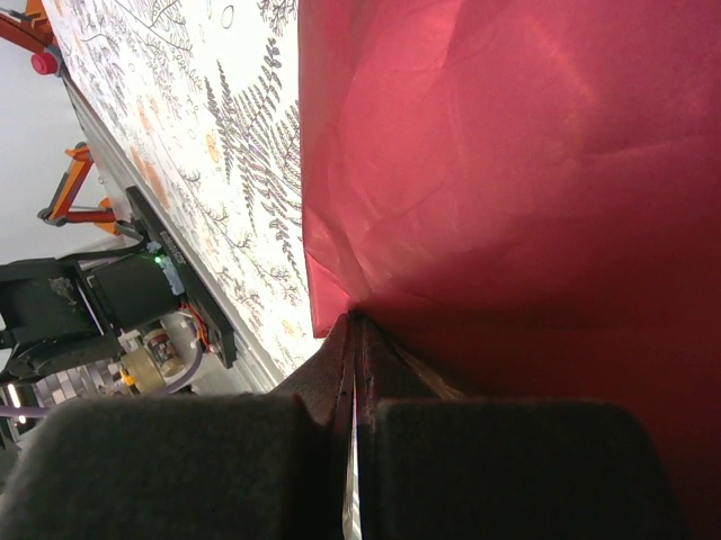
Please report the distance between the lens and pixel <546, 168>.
7.9 centimetres
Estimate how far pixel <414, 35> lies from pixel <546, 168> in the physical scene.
3.8 centimetres
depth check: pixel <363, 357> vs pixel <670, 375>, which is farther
Pixel <363, 357>
